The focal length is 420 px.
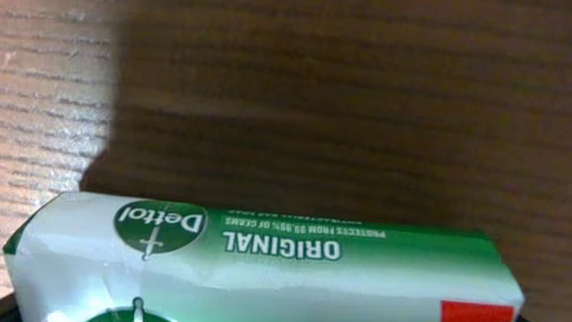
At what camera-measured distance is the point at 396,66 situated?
80 mm

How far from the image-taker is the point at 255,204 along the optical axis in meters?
0.092

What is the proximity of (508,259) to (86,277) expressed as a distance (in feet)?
0.283

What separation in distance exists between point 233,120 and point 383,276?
0.134 feet

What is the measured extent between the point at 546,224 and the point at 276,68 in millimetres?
66

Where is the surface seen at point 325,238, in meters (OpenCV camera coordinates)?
(0.006, 0.013, 0.071)

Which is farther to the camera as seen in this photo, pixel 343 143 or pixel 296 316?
pixel 343 143

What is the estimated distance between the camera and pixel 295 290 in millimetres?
65

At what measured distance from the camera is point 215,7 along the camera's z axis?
3.02 inches

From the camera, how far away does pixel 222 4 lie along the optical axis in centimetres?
7.7

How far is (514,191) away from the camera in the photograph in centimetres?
8.9

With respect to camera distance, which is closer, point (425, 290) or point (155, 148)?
point (425, 290)

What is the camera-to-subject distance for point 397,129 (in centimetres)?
8.5

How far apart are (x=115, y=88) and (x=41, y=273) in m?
0.038

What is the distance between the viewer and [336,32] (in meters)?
0.078

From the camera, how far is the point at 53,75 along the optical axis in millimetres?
82

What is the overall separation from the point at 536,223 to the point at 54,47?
0.106m

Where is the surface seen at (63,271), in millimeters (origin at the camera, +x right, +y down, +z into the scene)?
(-36, 18, 64)

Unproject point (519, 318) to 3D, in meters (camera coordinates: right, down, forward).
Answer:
(0.041, 0.028, 0.078)

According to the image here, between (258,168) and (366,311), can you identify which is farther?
(258,168)

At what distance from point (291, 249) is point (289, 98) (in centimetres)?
3.0
